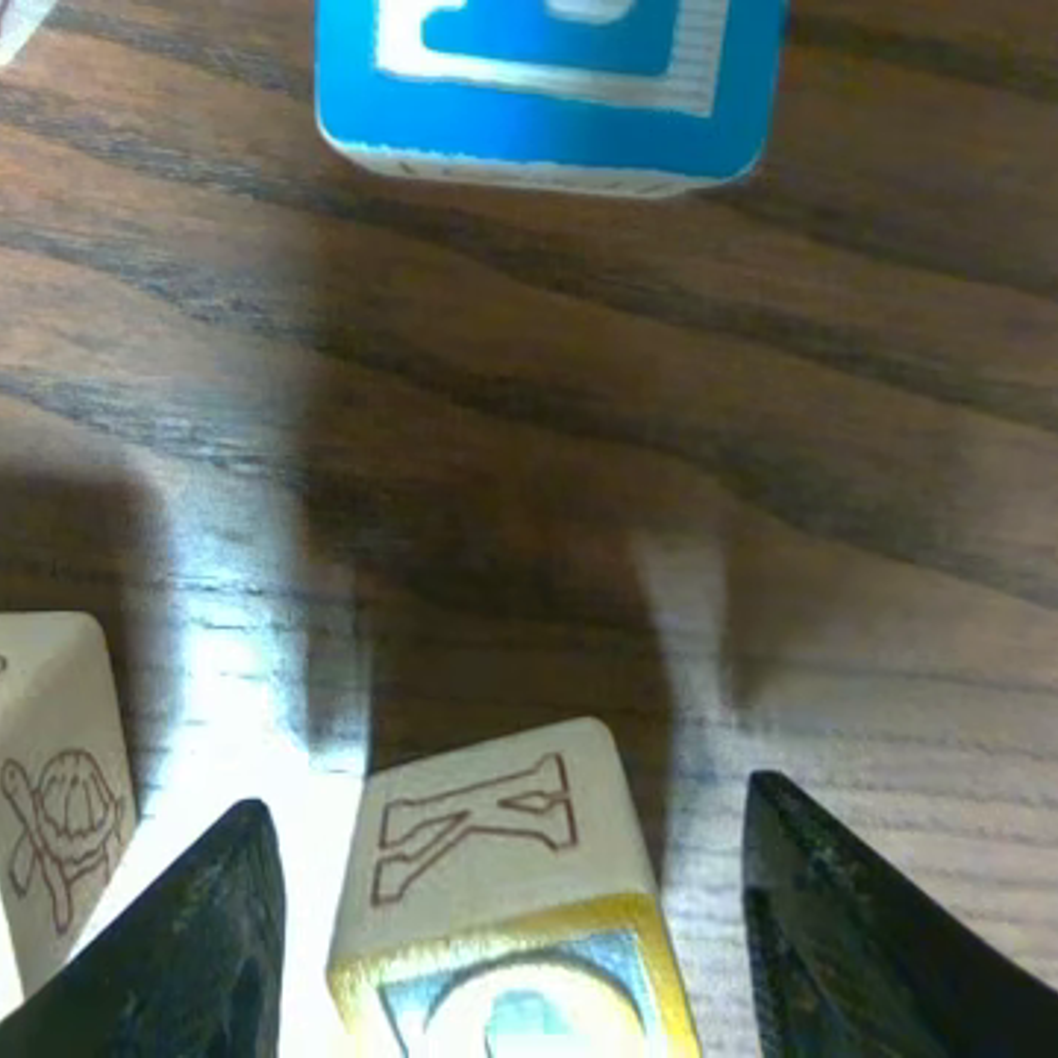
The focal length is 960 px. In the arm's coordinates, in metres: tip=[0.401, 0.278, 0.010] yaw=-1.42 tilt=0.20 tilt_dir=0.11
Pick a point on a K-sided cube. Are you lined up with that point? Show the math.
K-sided cube: at (495, 865)
Going straight down, the gripper lands at: (485, 874)
Error right in the image ≈ 0.001 m
Error up in the image ≈ 0.006 m
Image right, in the arm's axes = (cos(yaw), sin(yaw)) = (cos(-1.42), sin(-1.42)) = (0.150, -0.989)
Image up, in the arm's axes = (-sin(yaw), cos(yaw)) = (0.989, 0.150)
Move = error right × image right + error up × image up = 0.001 × (0.150, -0.989) + 0.006 × (0.989, 0.150) = (0.006, 0.000) m
Goal = tip + move = (0.401, 0.278) + (0.006, 0.000) = (0.407, 0.278) m
Distance to move = √(0.006² + 0.000²) = 0.006 m
Lined up (within 0.02 m)? 0.006 < 0.02, so yes
